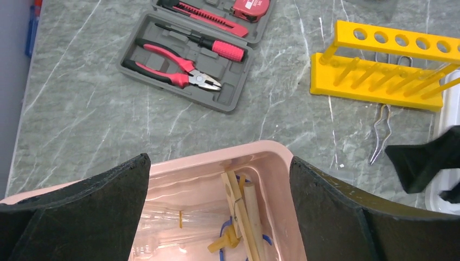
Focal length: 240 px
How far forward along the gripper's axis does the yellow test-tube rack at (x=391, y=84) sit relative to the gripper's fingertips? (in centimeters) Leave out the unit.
24.5

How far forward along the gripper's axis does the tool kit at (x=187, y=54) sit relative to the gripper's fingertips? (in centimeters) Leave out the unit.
26.8

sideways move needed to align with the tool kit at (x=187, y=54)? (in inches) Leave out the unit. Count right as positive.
-2.6

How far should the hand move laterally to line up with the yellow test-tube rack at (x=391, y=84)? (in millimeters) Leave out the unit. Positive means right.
290

